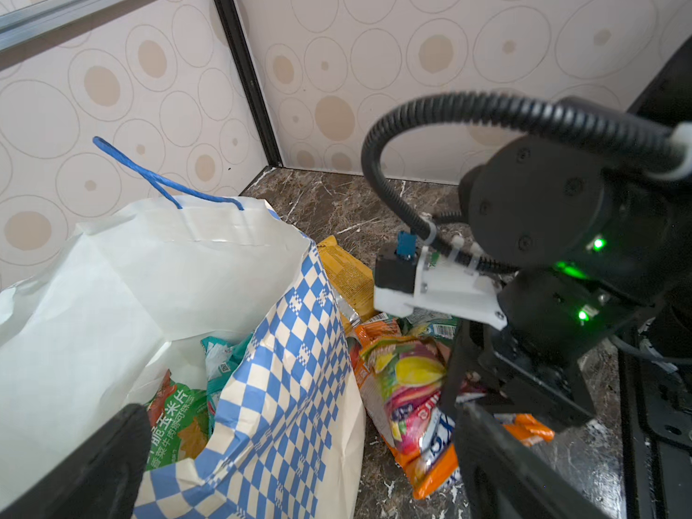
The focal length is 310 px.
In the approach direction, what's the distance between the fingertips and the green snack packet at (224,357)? 22.9 cm
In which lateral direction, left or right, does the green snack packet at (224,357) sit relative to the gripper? Left
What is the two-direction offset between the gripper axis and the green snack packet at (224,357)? Left 10.0 cm; down 21.3 cm
